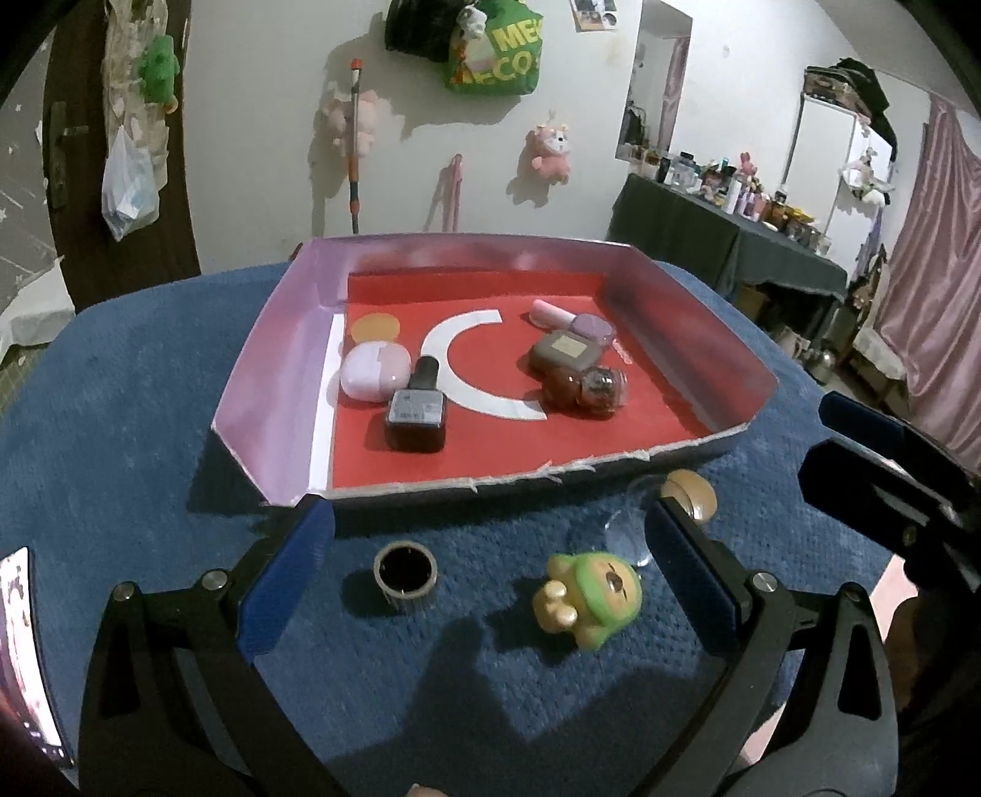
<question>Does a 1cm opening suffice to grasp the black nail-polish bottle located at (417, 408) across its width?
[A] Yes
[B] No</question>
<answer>[B] No</answer>
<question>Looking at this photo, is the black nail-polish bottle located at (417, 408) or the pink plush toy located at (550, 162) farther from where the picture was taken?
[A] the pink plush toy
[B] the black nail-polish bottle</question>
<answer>[A] the pink plush toy</answer>
